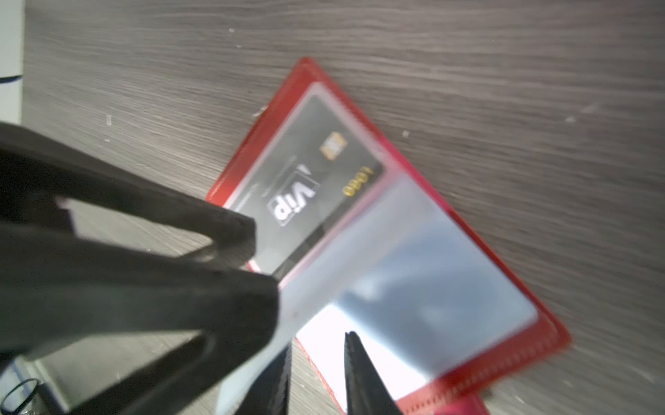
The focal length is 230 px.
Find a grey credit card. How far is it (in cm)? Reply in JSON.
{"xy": [317, 169], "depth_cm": 12.4}
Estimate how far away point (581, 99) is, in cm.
8.1
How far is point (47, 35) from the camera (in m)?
0.275
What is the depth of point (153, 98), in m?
0.187
